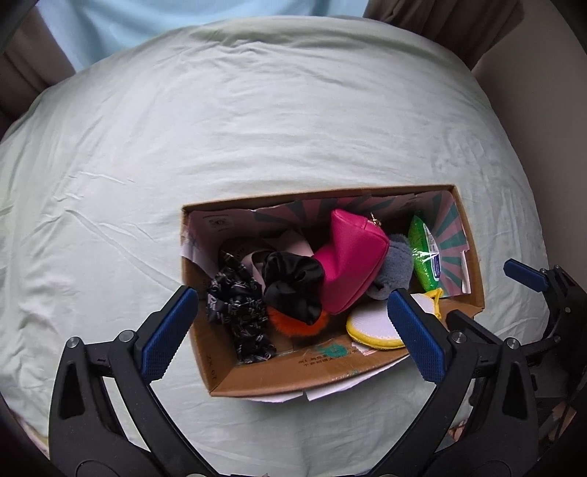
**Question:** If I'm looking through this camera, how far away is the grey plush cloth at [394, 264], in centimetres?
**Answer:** 22.1 centimetres, roughly.

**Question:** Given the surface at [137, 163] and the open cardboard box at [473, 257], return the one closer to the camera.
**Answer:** It's the open cardboard box at [473, 257].

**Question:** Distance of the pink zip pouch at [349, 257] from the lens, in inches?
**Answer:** It's roughly 7.7 inches from the lens.

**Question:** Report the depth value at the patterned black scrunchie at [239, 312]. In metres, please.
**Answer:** Around 0.195 metres.

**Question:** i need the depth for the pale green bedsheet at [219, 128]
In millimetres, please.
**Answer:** Maybe 320 millimetres.

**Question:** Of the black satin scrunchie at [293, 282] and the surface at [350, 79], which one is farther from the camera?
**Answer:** The surface at [350, 79] is the farther one.

